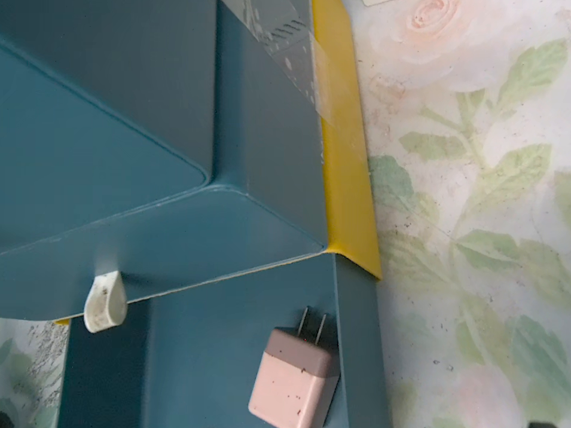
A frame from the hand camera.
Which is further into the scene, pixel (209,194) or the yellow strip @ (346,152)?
the yellow strip @ (346,152)
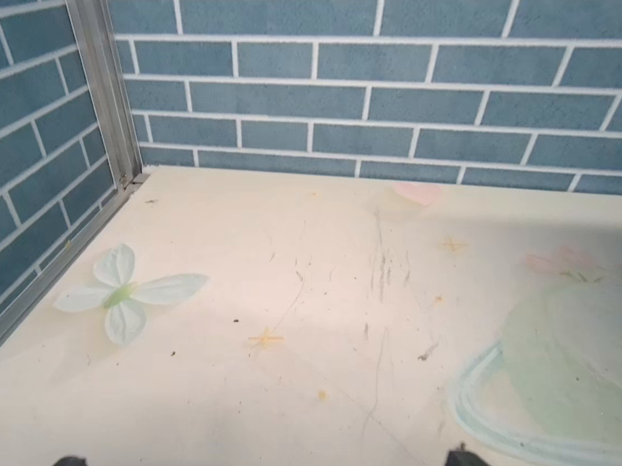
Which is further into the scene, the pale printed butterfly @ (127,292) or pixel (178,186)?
pixel (178,186)
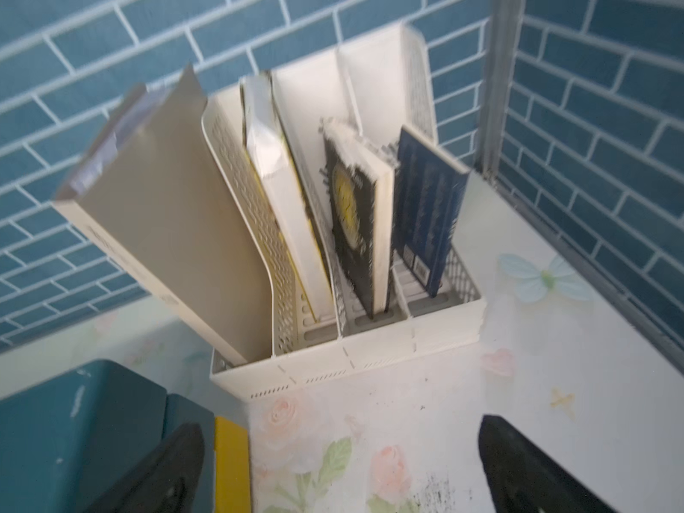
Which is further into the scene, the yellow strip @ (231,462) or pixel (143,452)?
the yellow strip @ (231,462)
